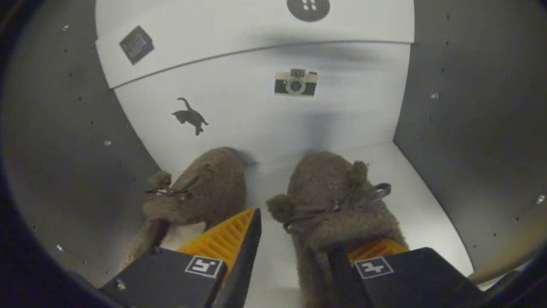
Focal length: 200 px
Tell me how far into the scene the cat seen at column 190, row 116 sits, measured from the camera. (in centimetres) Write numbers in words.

twenty centimetres

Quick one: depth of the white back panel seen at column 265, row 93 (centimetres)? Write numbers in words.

nineteen centimetres

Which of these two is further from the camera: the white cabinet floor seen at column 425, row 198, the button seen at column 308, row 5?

the white cabinet floor

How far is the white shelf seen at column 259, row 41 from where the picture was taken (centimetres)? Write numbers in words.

fifteen centimetres

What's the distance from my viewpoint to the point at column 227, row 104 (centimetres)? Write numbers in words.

nineteen centimetres

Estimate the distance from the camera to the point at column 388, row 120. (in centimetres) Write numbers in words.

twenty-two centimetres

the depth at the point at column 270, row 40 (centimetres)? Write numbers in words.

fifteen centimetres

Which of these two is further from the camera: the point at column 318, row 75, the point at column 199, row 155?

the point at column 199, row 155

